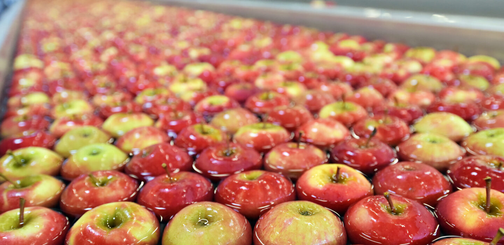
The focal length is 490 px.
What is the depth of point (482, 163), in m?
0.47
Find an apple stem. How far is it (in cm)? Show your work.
Position in the image: (488, 193)
Endpoints: (487, 212), (488, 177)
Size in the image = sqrt((488 - 487)**2 + (212 - 177)**2) = 35 px
True size ~ 2.8 cm
Depth = focal length * true size / size in the image = 490 * 2.8 / 35 = 39.2 cm
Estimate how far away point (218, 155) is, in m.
0.51
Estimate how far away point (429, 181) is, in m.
0.45
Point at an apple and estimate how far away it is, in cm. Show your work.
Position in the image: (333, 187)
Endpoints: (296, 185), (372, 189)
Size in the image = sqrt((372 - 296)**2 + (189 - 185)**2) = 76 px
True size ~ 7.1 cm
Depth = focal length * true size / size in the image = 490 * 7.1 / 76 = 45.8 cm
